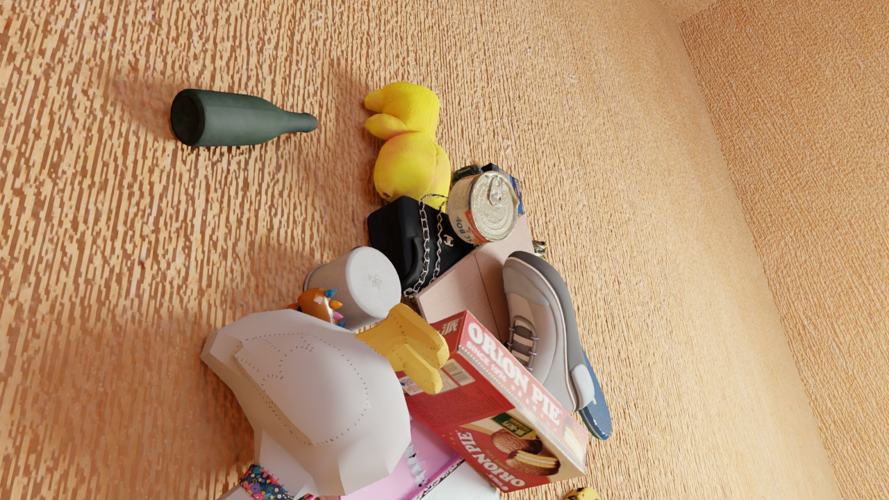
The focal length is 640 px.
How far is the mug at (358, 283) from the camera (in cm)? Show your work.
Opposite edges: (325, 263), (385, 318)
Actual size: about 8.9 cm
Apparent size = sqrt((385 - 325)^2 + (318 - 263)^2) = 81 px
Distance from the camera = focal length * actual size / apparent size = 640 * 8.9 / 81 = 70.3 cm
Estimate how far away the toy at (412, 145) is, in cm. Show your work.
Opposite edges: (410, 82), (429, 206)
Actual size: about 17.1 cm
Apparent size = sqrt((429 - 410)^2 + (206 - 82)^2) = 125 px
Distance from the camera = focal length * actual size / apparent size = 640 * 17.1 / 125 = 87.6 cm
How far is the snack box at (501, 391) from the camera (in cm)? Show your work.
Opposite edges: (431, 324), (582, 475)
Actual size: about 23.4 cm
Apparent size = sqrt((582 - 431)^2 + (475 - 324)^2) = 214 px
Distance from the camera = focal length * actual size / apparent size = 640 * 23.4 / 214 = 70.0 cm
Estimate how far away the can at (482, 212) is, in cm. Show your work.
Opposite edges: (482, 172), (482, 243)
Actual size: about 8.7 cm
Apparent size = 243 - 172 = 71 px
Distance from the camera = focal length * actual size / apparent size = 640 * 8.7 / 71 = 78.4 cm
